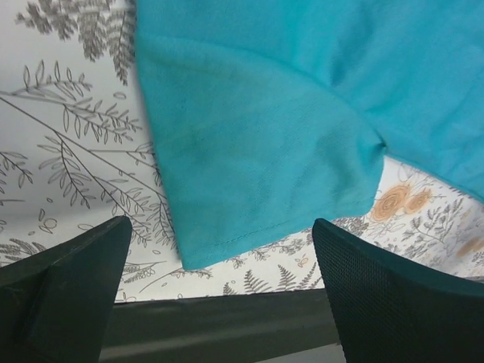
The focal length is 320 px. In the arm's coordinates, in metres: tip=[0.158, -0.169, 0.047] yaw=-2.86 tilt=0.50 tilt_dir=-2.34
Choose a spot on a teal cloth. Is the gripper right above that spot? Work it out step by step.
Teal cloth: at (282, 92)
Where the gripper would land: (197, 192)
Error right in the picture ≈ 0.045 m
Error up in the picture ≈ 0.049 m
Picture right, in the arm's axes = (cos(yaw), sin(yaw)) = (cos(-2.86), sin(-2.86)) = (-0.961, -0.278)
Picture up, in the arm's axes = (-sin(yaw), cos(yaw)) = (0.278, -0.961)
Move = error right * picture right + error up * picture up = 0.045 * (-0.961, -0.278) + 0.049 * (0.278, -0.961) = (-0.030, -0.060) m
Goal = tip + move = (0.158, -0.169) + (-0.030, -0.060) = (0.128, -0.229) m
Distance to move = sqrt((-0.030)^2 + (-0.060)^2) = 0.067 m
Lined up (within 0.02 m)? 0.067 >= 0.02, so no
